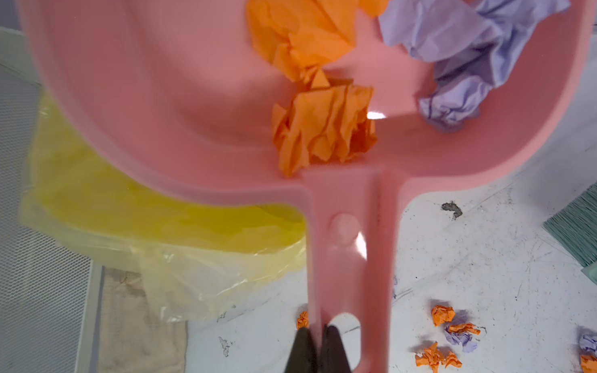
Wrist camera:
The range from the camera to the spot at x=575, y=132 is 16 in.
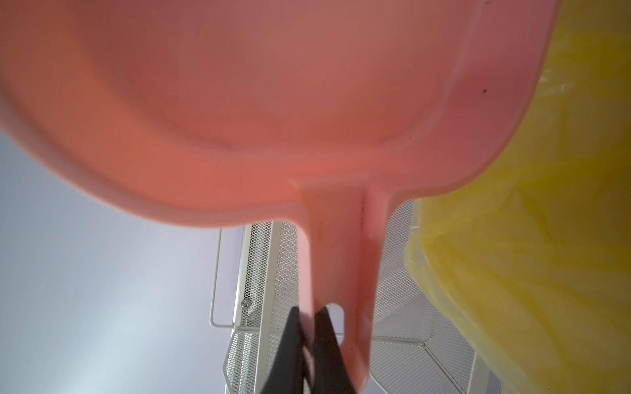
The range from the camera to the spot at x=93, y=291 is 13 in.
